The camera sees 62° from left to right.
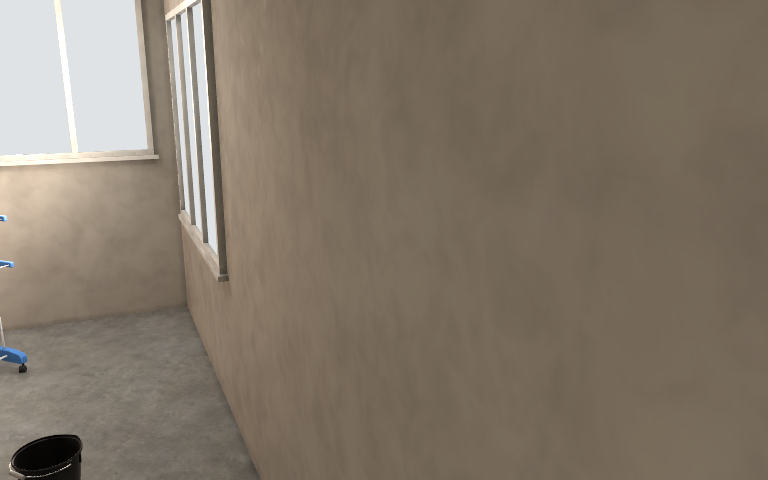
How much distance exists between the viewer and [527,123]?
892mm

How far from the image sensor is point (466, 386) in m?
1.125

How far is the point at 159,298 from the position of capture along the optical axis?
517.9cm

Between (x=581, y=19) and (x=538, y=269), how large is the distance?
33.3 cm

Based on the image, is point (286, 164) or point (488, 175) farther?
point (286, 164)

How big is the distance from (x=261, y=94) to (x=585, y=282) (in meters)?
1.707

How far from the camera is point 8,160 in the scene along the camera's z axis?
449.2cm

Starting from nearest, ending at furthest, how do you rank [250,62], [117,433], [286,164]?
1. [286,164]
2. [250,62]
3. [117,433]

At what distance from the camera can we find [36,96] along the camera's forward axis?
449.8cm

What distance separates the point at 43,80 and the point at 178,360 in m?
2.177

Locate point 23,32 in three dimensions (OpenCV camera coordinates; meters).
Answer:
(-2.457, -1.414, 4.380)

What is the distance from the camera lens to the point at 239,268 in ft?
9.820

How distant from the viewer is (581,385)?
0.842 metres

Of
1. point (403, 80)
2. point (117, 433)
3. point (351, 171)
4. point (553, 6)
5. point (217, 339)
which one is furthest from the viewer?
point (217, 339)

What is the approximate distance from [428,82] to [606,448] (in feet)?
2.186

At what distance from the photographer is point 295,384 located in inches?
88.20

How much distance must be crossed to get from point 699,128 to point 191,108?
359.4 centimetres

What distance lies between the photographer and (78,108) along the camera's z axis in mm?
4621

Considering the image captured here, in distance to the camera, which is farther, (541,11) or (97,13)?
(97,13)

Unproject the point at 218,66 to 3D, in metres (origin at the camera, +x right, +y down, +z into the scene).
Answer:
(-0.764, -0.801, 2.968)

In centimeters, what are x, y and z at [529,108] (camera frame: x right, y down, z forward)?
(20.0, -18.1, 88.4)

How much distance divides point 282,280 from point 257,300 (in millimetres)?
475

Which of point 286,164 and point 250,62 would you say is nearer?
point 286,164
